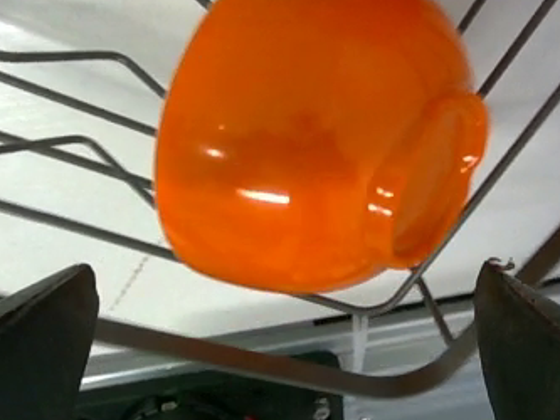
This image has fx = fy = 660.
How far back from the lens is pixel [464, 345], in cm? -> 22.4 cm
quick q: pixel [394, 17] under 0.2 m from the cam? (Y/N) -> Y
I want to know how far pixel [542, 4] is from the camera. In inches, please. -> 10.6 in
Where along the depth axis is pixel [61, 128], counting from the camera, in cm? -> 27.7 cm
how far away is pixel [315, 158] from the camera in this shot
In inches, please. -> 6.6 in
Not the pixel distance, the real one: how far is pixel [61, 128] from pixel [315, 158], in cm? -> 14.9 cm
